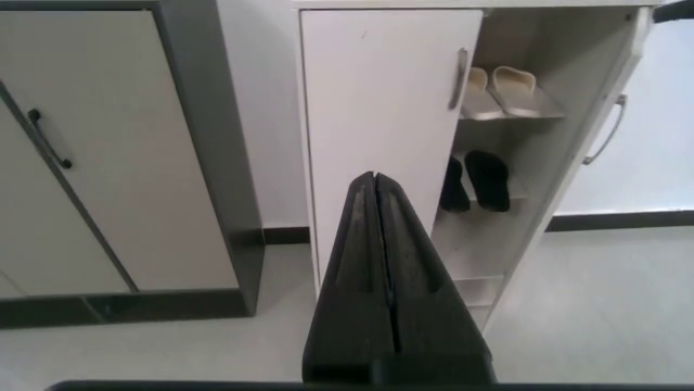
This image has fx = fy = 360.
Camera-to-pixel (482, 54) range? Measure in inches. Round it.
29 inches
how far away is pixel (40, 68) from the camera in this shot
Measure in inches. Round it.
19 inches
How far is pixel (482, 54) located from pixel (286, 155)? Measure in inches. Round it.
20 inches
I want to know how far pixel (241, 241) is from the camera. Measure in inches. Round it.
32 inches
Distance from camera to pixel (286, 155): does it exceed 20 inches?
yep
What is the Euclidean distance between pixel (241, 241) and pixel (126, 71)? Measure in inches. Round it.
17 inches
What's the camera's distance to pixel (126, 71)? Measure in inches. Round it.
19 inches
